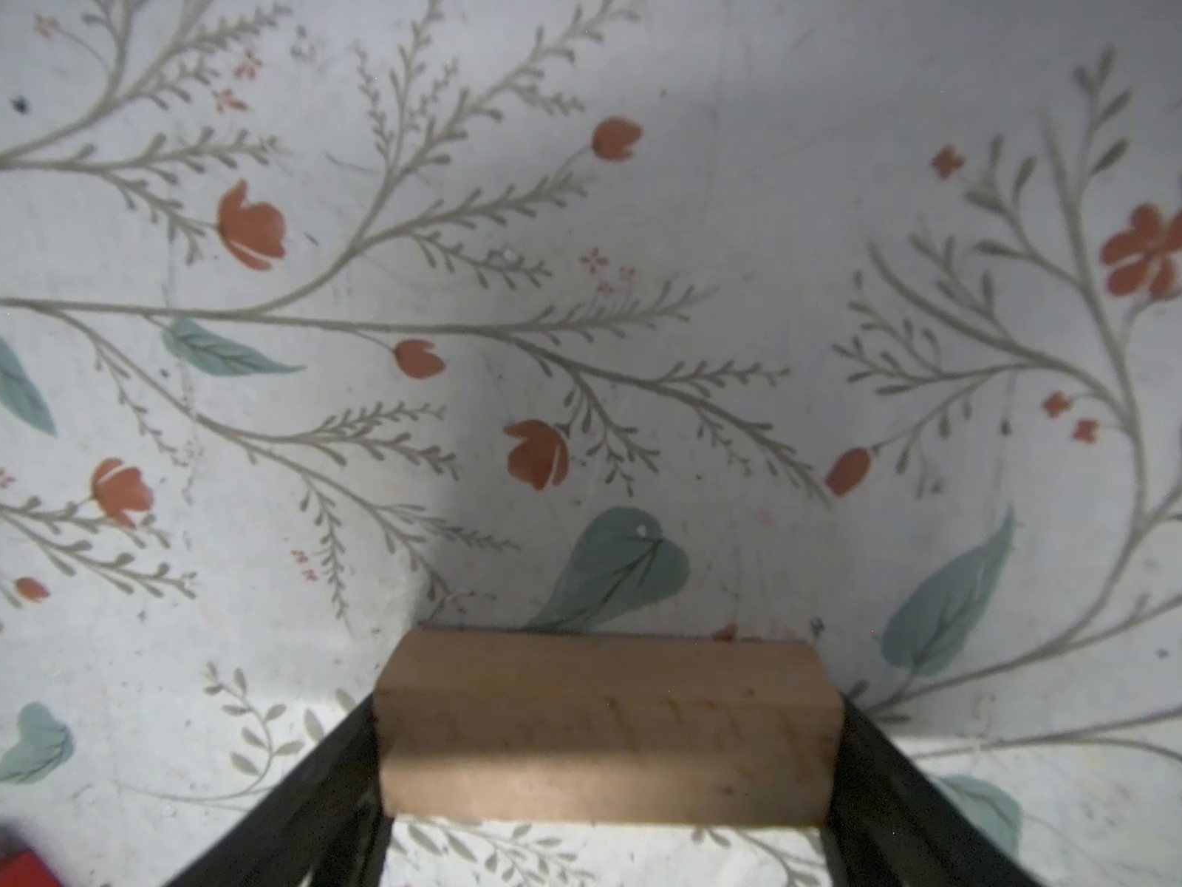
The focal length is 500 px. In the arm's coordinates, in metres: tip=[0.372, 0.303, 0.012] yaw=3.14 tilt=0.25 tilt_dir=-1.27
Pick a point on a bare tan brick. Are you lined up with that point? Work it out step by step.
Bare tan brick: pixel (598, 692)
Spot straight below the gripper: (602, 716)
Offset right in the picture ≈ 0.000 m
Offset up in the picture ≈ 0.015 m
Picture right, in the arm's axes = (cos(yaw), sin(yaw)) = (cos(3.14), sin(3.14)) = (-1.000, 0.002)
Picture up, in the arm's axes = (-sin(yaw), cos(yaw)) = (-0.002, -1.000)
Move = offset right × picture right + offset up × picture up = 0.000 × (-1.000, 0.002) + 0.015 × (-0.002, -1.000) = (0.000, -0.015) m
Target = tip + move = (0.372, 0.303) + (0.000, -0.015) = (0.372, 0.288) m
Distance to move = √(0.000² + (-0.015)²) = 0.015 m
Lined up (within 0.02 m)? 0.015 < 0.02, so yes
